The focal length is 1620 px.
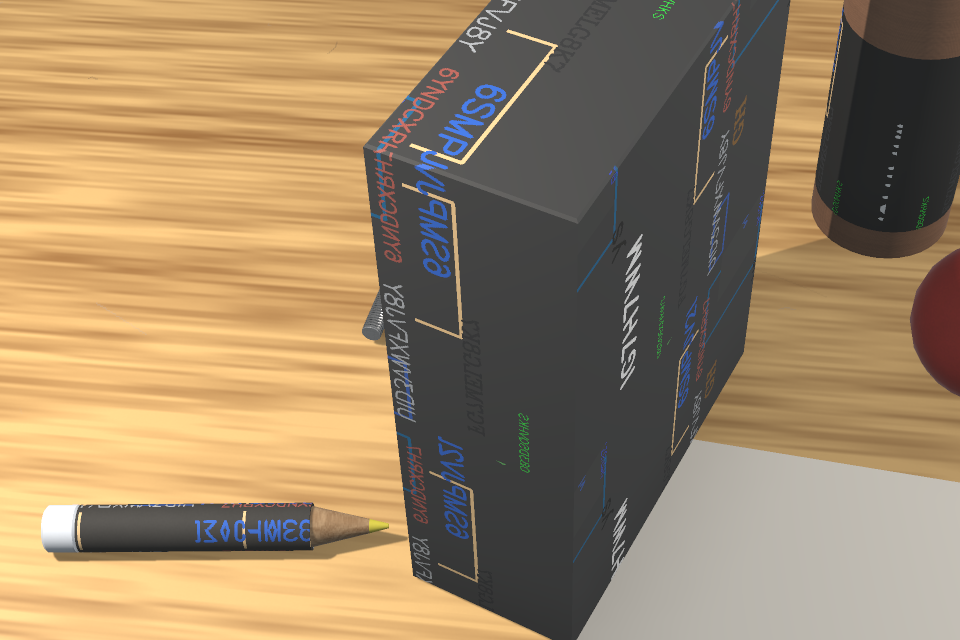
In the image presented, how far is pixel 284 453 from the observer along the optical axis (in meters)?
0.602

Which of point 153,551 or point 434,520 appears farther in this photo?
point 153,551

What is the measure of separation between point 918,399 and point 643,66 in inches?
9.30

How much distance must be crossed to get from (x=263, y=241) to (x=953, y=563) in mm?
302

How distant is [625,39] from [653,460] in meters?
0.169

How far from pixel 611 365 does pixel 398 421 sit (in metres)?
0.073

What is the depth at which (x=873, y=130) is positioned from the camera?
0.613 metres

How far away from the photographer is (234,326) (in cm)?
64.6

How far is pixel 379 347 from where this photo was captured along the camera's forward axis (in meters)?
0.636

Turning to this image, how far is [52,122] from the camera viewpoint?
73.2 cm

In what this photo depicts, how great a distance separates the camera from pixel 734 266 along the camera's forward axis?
1.836 feet

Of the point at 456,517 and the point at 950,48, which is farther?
the point at 950,48

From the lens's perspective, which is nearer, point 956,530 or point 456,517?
point 456,517

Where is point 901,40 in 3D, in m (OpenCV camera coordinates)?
(0.150, -0.100, 0.579)

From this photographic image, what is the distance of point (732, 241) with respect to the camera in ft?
1.785

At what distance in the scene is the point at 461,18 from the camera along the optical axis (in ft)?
2.534

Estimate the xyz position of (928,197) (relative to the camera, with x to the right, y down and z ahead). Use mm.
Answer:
(175, -48, 636)
